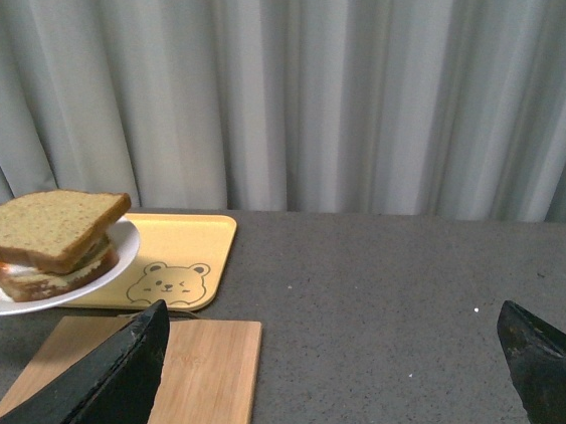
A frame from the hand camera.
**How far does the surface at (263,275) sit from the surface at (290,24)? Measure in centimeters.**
37.9 cm

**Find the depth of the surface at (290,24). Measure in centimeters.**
61.1 cm

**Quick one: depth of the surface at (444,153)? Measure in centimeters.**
69.1 cm

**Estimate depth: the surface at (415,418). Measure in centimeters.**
37.0 cm

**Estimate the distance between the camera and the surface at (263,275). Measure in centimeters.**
56.5 cm

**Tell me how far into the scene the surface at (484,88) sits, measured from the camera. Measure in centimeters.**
62.5 cm

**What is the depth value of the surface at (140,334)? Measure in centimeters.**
8.4 cm

